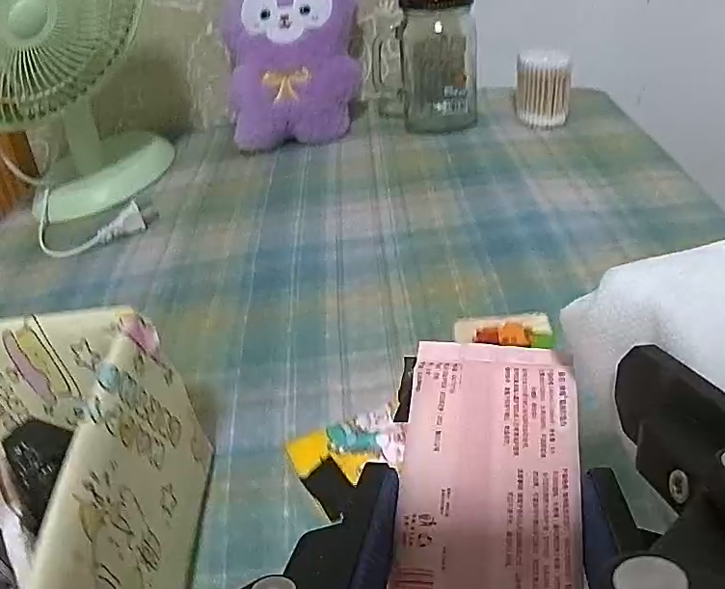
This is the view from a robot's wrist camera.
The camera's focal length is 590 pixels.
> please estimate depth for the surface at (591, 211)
42.7 cm
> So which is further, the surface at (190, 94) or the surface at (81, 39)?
The surface at (190, 94)
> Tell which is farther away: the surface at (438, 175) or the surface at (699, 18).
The surface at (699, 18)
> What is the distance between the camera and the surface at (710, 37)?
61.1 cm
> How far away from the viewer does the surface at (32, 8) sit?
38.7 cm
